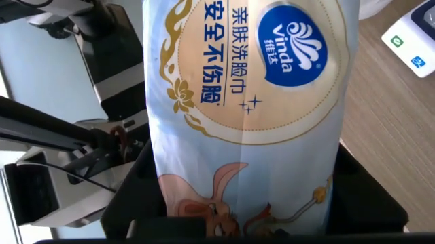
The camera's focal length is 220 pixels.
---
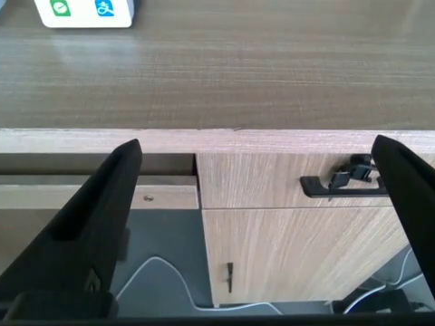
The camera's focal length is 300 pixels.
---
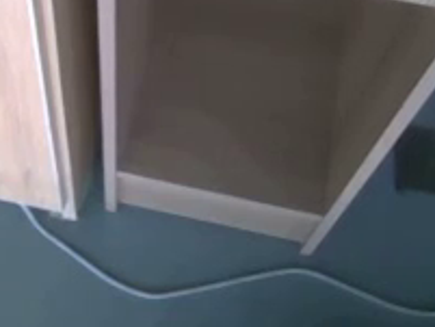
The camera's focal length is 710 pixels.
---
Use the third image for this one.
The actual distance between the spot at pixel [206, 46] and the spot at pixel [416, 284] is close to forty-two centimetres.
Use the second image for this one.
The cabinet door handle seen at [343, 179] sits thirty-three centimetres from the camera.
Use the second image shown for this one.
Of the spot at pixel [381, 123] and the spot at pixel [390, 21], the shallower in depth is the spot at pixel [381, 123].
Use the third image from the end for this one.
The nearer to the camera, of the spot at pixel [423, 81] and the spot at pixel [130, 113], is the spot at pixel [423, 81].
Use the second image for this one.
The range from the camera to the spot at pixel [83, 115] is twenty-seven centimetres.
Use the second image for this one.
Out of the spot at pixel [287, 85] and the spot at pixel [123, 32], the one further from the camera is the spot at pixel [123, 32].
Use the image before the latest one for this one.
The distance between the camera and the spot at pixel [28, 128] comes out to twenty-five centimetres.
